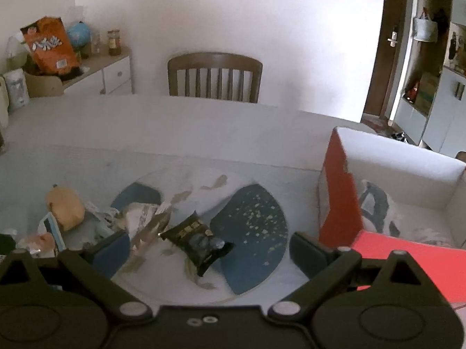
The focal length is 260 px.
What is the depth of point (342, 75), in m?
1.160
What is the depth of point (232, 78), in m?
1.235
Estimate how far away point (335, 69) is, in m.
1.148
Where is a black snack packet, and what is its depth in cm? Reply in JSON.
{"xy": [192, 235], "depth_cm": 27.7}
